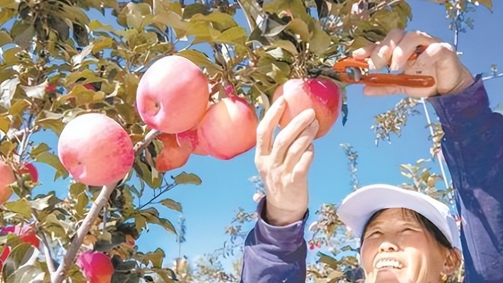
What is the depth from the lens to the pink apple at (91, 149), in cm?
87.6
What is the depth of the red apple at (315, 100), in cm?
75.4
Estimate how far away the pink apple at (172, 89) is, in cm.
80.0
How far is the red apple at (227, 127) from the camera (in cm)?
79.9
